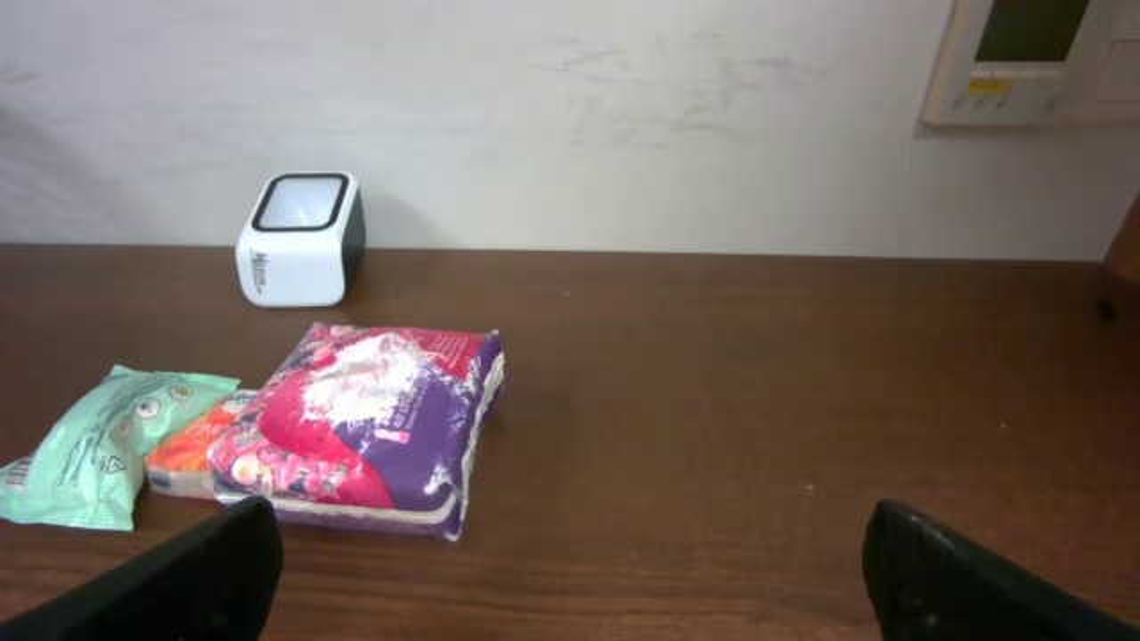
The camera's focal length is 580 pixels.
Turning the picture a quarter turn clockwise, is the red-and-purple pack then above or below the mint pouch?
Below
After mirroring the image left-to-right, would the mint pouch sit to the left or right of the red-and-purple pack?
Right
